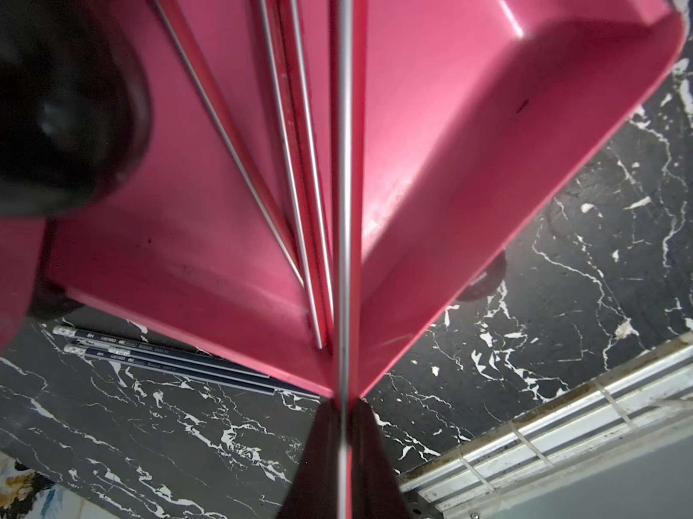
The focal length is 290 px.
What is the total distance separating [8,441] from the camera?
0.328 meters

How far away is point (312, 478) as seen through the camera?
6.4 cm

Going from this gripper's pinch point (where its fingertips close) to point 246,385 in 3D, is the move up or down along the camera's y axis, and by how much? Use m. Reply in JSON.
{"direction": "down", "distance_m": 0.057}

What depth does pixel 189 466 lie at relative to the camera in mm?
323

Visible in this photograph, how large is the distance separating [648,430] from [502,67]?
325 millimetres

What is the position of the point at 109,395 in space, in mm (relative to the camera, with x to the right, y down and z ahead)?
(-231, 125, 285)

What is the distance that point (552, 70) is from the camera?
0.105 meters

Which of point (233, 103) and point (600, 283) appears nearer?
point (233, 103)

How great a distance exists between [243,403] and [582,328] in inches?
11.46

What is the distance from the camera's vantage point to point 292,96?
4.06 inches

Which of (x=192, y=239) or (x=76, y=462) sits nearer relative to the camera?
(x=192, y=239)

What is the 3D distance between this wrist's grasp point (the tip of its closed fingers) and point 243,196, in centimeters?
8.7

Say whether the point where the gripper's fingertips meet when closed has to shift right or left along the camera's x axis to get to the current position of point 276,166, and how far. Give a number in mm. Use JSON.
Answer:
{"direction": "left", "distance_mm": 28}

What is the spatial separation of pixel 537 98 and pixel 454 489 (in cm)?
34.8

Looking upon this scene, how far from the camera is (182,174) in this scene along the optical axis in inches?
4.46

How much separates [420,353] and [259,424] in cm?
17.2

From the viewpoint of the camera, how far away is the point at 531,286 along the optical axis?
0.207 meters

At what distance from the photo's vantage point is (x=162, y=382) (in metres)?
0.272

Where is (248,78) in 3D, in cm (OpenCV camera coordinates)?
(-3.5, -6.1, 10.4)

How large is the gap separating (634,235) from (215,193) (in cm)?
25.0

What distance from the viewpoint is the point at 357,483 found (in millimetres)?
69

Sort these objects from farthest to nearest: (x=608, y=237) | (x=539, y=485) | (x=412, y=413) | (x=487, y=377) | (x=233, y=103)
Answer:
(x=539, y=485), (x=412, y=413), (x=487, y=377), (x=608, y=237), (x=233, y=103)

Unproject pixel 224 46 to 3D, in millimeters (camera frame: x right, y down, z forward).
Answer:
(-43, -70, 100)

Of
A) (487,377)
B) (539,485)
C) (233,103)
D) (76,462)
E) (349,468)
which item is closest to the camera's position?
(349,468)

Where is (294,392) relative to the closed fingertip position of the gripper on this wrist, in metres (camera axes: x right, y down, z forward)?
(-0.047, 0.063, 0.167)

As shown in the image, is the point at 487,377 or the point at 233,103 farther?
the point at 487,377

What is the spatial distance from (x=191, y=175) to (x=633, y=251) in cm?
26.5
